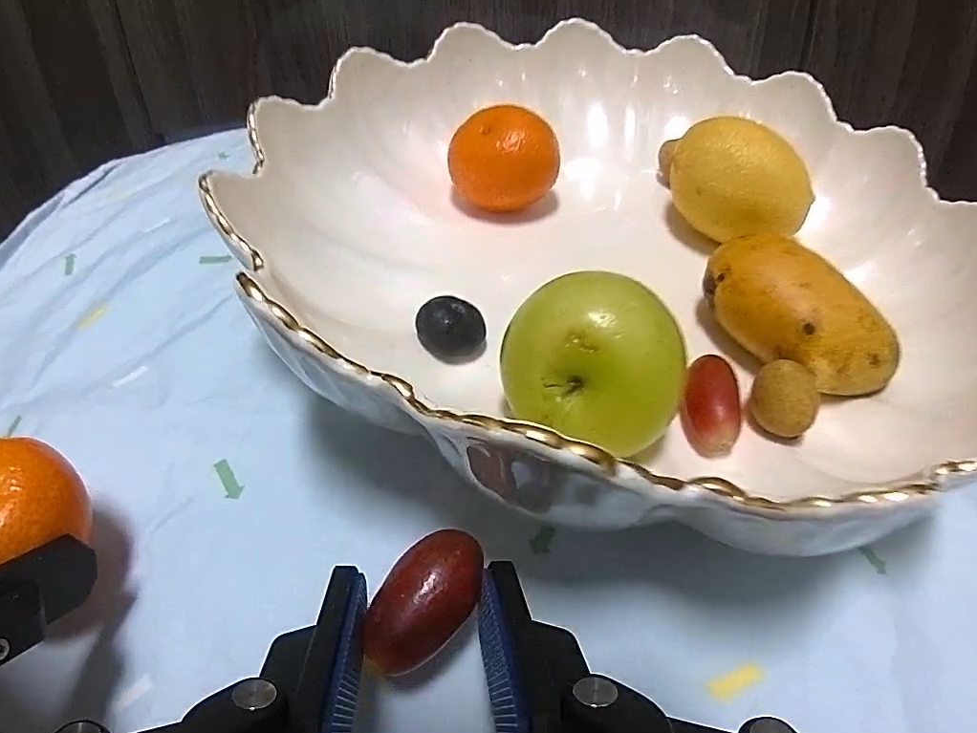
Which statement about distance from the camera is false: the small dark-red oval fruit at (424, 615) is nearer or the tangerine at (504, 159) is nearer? the tangerine is nearer
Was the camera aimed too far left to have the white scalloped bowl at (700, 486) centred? yes
